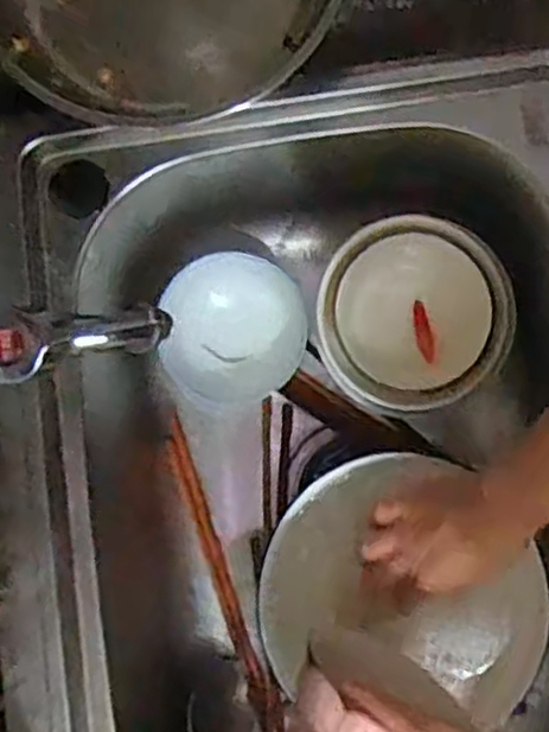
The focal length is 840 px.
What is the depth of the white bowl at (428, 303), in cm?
62.6
